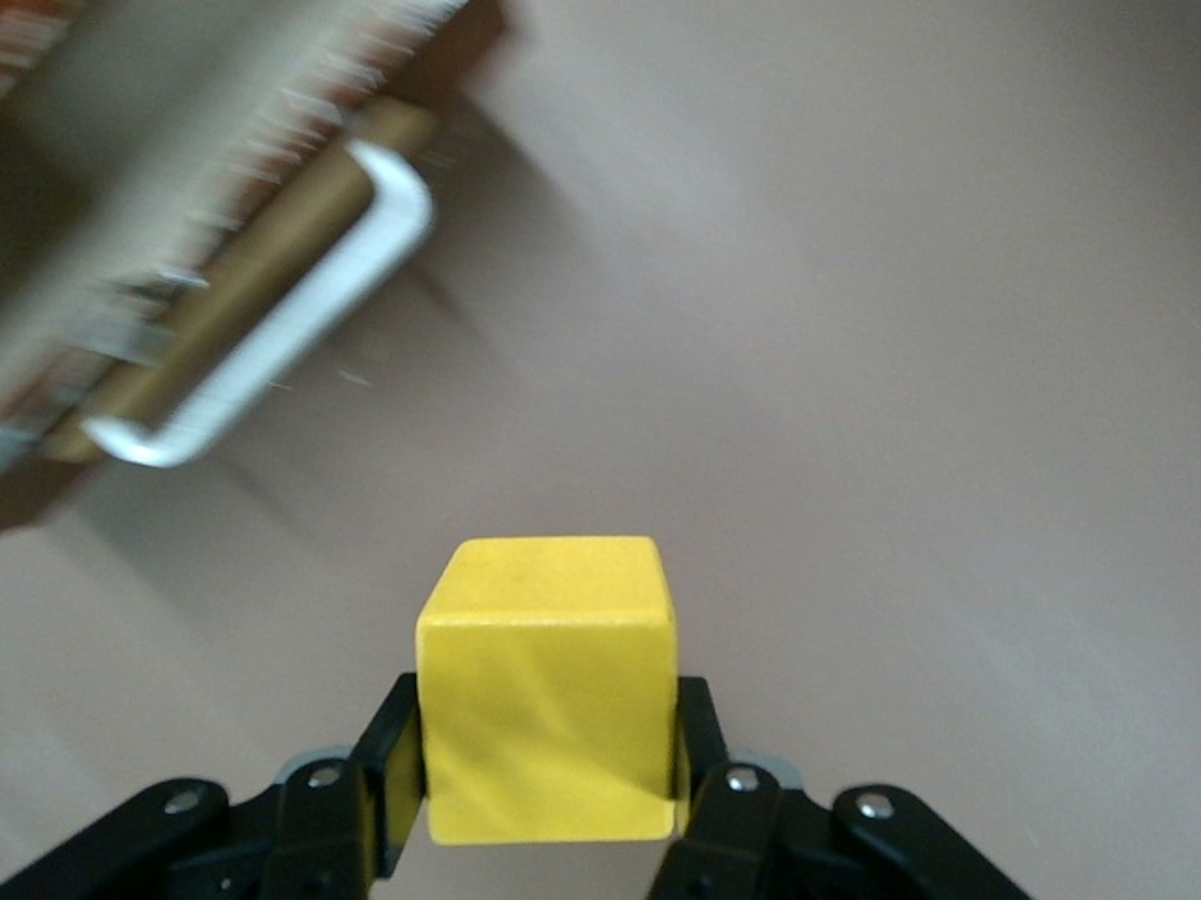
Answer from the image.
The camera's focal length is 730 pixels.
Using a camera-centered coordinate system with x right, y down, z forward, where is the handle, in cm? [-13.1, -5.0, 29.4]
